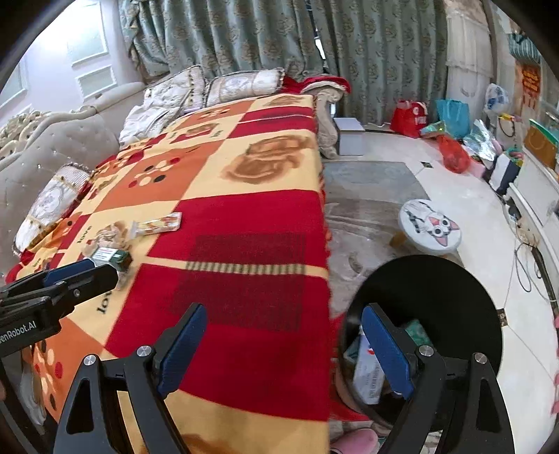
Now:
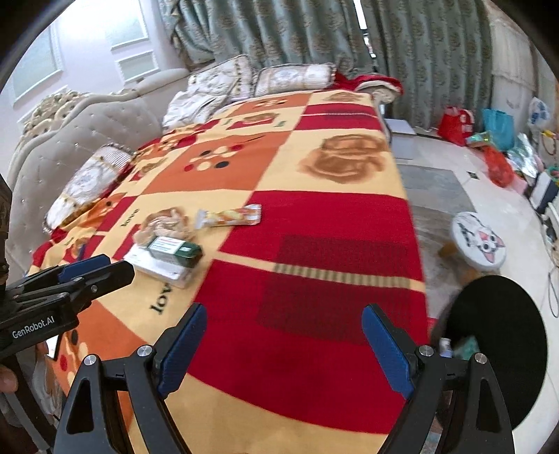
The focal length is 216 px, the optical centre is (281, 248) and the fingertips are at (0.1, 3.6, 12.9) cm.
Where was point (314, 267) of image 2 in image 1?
[217, 262]
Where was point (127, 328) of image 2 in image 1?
[82, 330]
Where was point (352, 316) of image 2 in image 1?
[252, 305]
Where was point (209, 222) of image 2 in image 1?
[140, 232]
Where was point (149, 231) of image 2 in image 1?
[94, 243]
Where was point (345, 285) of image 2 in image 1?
[243, 276]
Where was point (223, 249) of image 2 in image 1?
[150, 254]
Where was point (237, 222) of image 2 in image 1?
[162, 229]
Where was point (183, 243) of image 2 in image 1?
[116, 251]
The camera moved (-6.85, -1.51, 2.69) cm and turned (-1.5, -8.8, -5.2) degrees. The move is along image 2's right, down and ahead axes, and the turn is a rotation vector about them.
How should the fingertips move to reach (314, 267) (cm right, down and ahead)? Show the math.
Match in image 1: (217, 262)
Lens distortion: small
Without the rotation = (217, 262) rotated by (1.5, 8.8, 5.2) degrees = (251, 252)
Parallax in x = 251 - 314 = -63 px
Pixels from centre = 251 - 281 = -30 px
Depth = (focal length * move right - pixels from centre * move ahead) / parallax = (216 * (-6.85) - (-30) * 2.69) / (-63) = (-1479.6 - (-80.7)) / (-63) = -1398.9 / (-63) = 22.2 cm
Right of the camera = (x - centre x) * depth / focal length = (314 - 281) * 22.2 / 216 = 3.4 cm
Down from the camera = (y - centre y) * depth / focal length = (267 - 248) * 22.2 / 216 = 2.0 cm
From the fingertips = (right, down, depth) - fingertips = (3.4, 2.0, 22.2) - (0.1, 3.6, 12.9) = (3.3, -1.6, 9.3) cm
If I closed now, would that point be between the fingertips? no
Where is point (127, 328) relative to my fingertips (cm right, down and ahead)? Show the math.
Match in image 1: (82, 330)
Lens distortion: too large to triangulate
Estimated depth ~ 20.6 cm
Right of the camera ~ -19.2 cm
Down from the camera ~ 10.0 cm
From the fingertips = (right, down, depth) - fingertips = (-19.2, 10.0, 20.6) - (0.1, 3.6, 12.9) = (-19.3, 6.4, 7.7) cm
If I closed now, would that point be between the fingertips? no
